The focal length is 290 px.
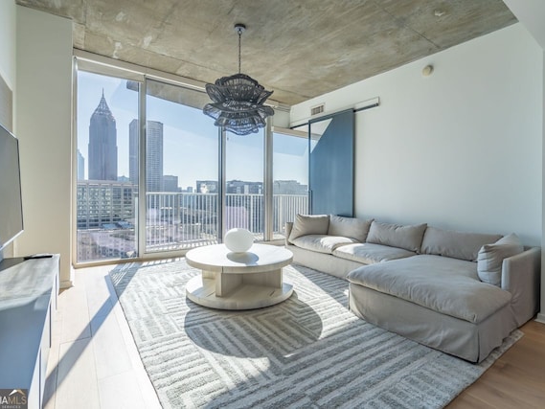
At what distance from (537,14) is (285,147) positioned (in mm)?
4384

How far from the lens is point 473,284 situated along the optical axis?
2088mm

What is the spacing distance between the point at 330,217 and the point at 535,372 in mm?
3133

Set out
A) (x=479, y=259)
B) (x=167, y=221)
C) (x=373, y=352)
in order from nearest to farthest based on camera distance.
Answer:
1. (x=373, y=352)
2. (x=479, y=259)
3. (x=167, y=221)

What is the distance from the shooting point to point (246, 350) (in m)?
1.98

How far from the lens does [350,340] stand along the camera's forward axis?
83.5 inches

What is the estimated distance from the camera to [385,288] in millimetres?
2310

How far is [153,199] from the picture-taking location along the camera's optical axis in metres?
4.60

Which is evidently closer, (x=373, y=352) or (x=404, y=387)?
(x=404, y=387)

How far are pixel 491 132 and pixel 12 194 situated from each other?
453 cm

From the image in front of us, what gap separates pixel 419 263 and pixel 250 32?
3018 millimetres

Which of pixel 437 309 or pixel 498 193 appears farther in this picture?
pixel 498 193

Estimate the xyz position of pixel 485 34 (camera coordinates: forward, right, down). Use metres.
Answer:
(3.23, 2.38, -1.90)

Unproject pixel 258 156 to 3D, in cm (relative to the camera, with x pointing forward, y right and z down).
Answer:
(576, -28, -95)

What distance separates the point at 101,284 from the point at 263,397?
2.59 metres

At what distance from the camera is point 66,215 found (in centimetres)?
322

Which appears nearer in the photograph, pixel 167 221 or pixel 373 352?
pixel 373 352

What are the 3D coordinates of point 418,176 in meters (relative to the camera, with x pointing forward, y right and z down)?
(3.94, 1.98, -0.38)

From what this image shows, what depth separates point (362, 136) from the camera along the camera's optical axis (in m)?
4.68

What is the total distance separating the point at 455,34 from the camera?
324 centimetres

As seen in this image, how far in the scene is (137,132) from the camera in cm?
436

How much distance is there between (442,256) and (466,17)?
2.47 meters

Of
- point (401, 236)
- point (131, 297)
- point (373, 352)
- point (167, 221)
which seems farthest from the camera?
point (167, 221)
